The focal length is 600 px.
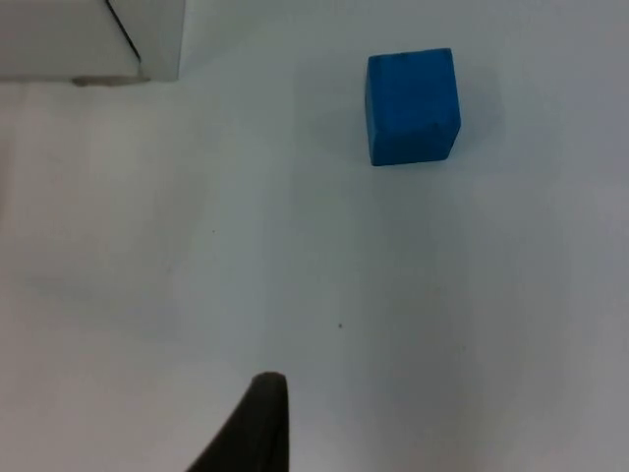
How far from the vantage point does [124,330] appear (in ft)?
1.202

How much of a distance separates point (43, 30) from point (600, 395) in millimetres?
379

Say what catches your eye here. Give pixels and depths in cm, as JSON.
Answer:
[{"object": "blue block", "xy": [412, 106], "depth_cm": 34.3}]

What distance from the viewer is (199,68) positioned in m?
0.416

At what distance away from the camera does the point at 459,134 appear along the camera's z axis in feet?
1.284

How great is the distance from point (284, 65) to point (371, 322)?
0.187 metres

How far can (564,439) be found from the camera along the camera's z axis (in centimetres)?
33.5

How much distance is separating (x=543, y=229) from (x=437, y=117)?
0.099 metres

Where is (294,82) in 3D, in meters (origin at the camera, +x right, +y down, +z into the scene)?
(-0.013, -0.117, 0.409)

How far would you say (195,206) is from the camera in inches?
15.24

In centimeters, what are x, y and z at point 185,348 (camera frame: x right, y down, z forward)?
(-7.7, 5.7, 36.1)

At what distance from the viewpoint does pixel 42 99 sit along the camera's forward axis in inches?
16.37

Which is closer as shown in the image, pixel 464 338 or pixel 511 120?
pixel 464 338

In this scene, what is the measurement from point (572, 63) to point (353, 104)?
0.148 meters

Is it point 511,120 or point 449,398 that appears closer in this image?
point 449,398

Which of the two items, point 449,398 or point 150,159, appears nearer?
point 449,398

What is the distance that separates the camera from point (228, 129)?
40.2cm

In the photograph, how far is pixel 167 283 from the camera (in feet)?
1.225
